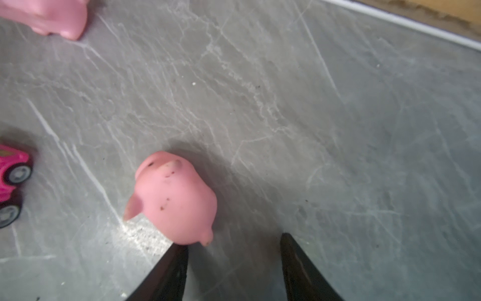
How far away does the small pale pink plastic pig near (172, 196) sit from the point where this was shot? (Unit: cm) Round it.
8 centimetres
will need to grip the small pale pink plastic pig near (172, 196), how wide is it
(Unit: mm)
41 millimetres
